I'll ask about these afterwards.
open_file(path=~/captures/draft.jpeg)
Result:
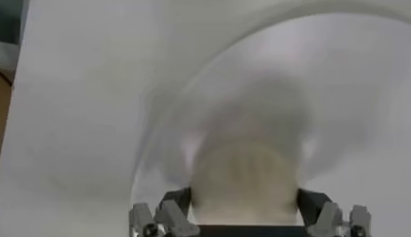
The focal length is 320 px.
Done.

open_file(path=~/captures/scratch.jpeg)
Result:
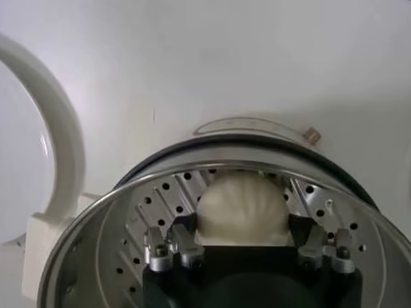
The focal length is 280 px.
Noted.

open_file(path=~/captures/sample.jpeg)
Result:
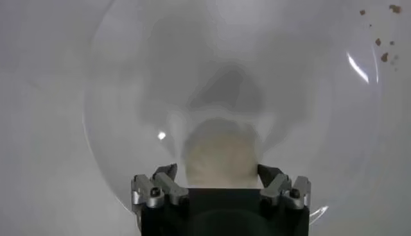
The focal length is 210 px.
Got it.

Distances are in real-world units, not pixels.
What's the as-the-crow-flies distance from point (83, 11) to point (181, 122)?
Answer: around 159 millimeters
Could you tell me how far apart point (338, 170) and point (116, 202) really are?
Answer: around 270 millimeters
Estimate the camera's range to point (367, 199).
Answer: around 272 millimeters
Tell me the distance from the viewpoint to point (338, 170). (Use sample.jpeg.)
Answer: around 258 millimeters
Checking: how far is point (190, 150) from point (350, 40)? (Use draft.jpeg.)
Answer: around 146 millimeters
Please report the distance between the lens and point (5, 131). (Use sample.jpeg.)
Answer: around 231 millimeters
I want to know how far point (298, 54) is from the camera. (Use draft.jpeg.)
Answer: around 237 millimeters
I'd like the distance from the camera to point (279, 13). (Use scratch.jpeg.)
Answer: around 332 millimeters
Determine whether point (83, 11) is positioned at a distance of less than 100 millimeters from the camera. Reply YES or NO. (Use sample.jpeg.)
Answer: NO
